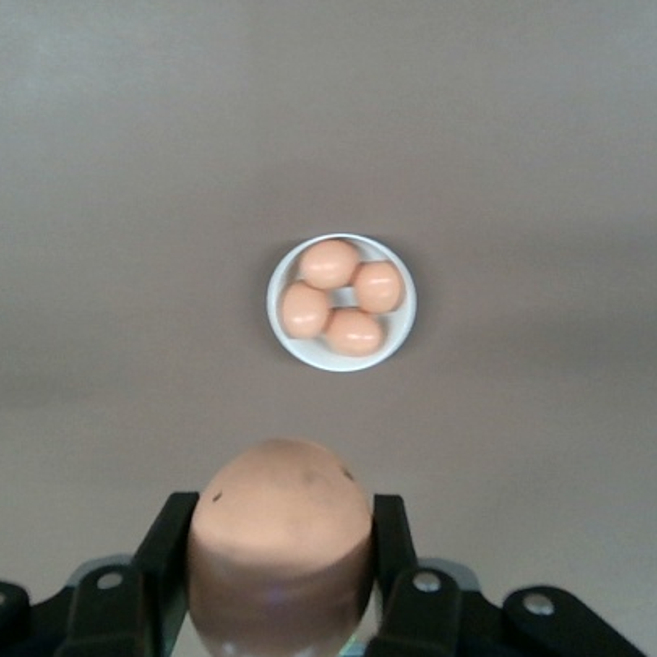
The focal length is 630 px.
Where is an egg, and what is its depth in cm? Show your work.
Location: (328, 265)
Endpoints: (299, 264), (357, 264)
Apparent span = 357 - 299 = 58 px
Physical span ≈ 4.8 cm
Distance from the camera = focal length · physical span / apparent span = 630 · 4.8 / 58 = 52.1 cm
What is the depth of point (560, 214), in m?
0.539
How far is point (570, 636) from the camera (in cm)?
9.9
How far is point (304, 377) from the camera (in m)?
0.591
